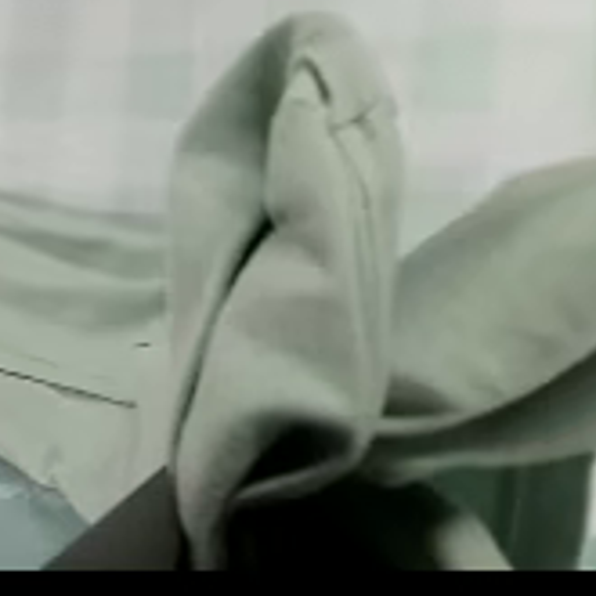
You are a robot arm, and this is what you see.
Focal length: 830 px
**Question:** I need to know: is the spot at (48, 521) nearer the camera than the spot at (92, 23) is? Reply YES or NO.
**Answer:** YES

**Question:** What's the depth to the spot at (41, 211)? [centimeters] Answer in a sentence.
**Answer:** The spot at (41, 211) sits about 45.5 centimeters away.

**Question:** Please identify which of the spot at (453, 211) and the spot at (77, 9) is nearest the camera. Answer in a sentence.
**Answer:** I'd say the spot at (453, 211).

**Question:** What distance is the spot at (211, 77) from the camera at? [centimeters] Tell me briefly.
**Answer:** Around 44.6 centimeters.

**Question:** Along the viewing direction, how far away is the spot at (460, 77)? [centimeters] Tell me briefly.
**Answer:** Around 41.1 centimeters.

**Question:** What is the direct line distance between the spot at (77, 9) and the spot at (453, 211)? [centimeters] Tell me briefly.
**Answer:** Around 24.6 centimeters, point to point.

